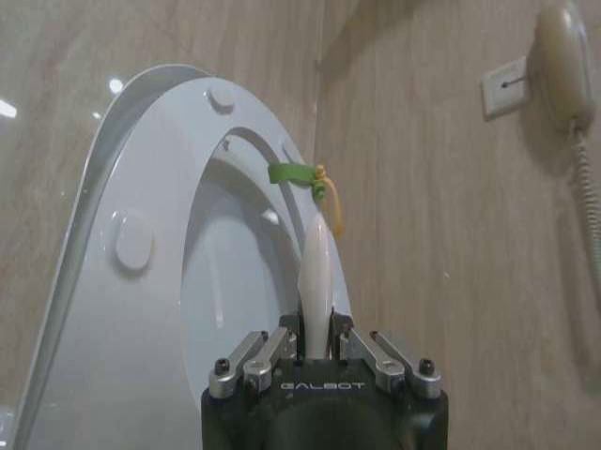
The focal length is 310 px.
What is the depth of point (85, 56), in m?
0.61
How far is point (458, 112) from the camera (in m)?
0.78
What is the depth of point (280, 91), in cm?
104.3
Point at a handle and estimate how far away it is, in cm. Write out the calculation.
Pixel: (316, 282)
Edge pixels: (299, 286), (332, 286)
Span in pixels = 332 - 299 = 33 px
Physical span ≈ 2.1 cm
Distance from the camera = focal length * physical span / span in pixels = 310 * 2.1 / 33 = 19.7 cm
